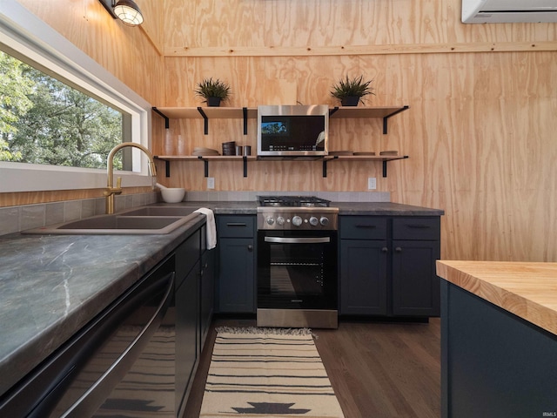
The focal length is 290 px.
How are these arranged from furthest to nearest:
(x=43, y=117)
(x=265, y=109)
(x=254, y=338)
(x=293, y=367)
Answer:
(x=265, y=109) > (x=254, y=338) > (x=293, y=367) > (x=43, y=117)

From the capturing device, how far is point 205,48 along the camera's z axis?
110 inches

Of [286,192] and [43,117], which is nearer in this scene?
[43,117]

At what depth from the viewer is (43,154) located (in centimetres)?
137

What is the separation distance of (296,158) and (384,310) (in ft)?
4.85

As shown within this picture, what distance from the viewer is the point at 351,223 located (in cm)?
216

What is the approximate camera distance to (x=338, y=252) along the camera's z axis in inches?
85.4

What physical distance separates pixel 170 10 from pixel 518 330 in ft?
11.3

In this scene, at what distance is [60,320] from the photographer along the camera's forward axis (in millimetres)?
403

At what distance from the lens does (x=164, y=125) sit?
9.21ft

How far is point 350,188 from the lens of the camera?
9.36 feet

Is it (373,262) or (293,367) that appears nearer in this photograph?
(293,367)

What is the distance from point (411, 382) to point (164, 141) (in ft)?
9.03

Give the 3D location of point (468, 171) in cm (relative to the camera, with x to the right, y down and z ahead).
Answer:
(186, -36, 280)

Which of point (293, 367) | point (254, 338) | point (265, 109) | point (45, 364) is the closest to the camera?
point (45, 364)

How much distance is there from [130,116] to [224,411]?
2234mm

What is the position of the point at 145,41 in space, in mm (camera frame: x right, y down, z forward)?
(-1103, -1392, 2377)

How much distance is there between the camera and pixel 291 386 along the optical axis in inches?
60.2

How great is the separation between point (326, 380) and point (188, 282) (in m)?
0.95

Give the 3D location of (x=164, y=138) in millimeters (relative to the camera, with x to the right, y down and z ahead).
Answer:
(-1125, -697, 2812)

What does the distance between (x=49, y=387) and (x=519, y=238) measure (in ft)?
11.8

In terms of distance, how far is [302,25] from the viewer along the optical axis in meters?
2.80

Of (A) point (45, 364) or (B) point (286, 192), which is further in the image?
(B) point (286, 192)
